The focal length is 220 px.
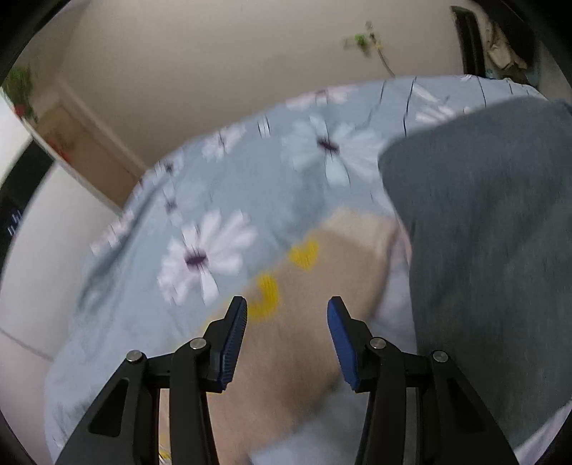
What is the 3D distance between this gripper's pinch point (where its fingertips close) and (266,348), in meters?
0.045

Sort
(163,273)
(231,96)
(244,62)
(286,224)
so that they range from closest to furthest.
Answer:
(286,224), (163,273), (244,62), (231,96)

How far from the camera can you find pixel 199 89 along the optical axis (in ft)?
4.244

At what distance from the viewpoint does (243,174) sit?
398 millimetres

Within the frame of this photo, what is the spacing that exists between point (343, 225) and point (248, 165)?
247 millimetres

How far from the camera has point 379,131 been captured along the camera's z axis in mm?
305

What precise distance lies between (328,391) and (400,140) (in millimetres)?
190

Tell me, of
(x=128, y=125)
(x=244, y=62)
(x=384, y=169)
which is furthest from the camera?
(x=128, y=125)

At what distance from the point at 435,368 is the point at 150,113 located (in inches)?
93.16

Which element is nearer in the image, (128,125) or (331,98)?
(331,98)

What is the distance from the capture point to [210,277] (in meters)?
0.310

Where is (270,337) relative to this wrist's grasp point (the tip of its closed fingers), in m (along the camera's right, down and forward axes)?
(-0.012, 0.032, 0.022)

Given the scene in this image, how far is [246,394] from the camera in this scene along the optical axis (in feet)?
0.432

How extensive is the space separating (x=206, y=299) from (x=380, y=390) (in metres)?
0.282

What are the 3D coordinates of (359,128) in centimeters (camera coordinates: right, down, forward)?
(12.9, -20.3, 33.0)

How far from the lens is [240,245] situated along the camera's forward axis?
0.308 metres

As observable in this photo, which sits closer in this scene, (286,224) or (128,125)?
(286,224)

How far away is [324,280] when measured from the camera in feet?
0.604

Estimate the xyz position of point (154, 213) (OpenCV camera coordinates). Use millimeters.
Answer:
(-372, -88, 537)

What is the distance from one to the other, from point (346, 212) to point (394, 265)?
0.090 meters

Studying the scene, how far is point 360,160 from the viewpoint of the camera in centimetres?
29.4

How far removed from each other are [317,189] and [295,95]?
138.8 centimetres

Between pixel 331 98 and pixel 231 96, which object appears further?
pixel 231 96

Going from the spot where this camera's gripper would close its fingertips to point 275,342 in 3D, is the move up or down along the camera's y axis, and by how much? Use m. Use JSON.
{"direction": "down", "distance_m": 0.036}

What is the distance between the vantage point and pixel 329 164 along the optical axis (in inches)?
12.41

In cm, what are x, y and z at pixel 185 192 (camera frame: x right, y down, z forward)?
(-25.0, -12.9, 49.6)

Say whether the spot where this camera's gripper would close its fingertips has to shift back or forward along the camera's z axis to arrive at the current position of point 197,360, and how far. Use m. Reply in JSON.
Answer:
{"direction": "back", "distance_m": 0.064}
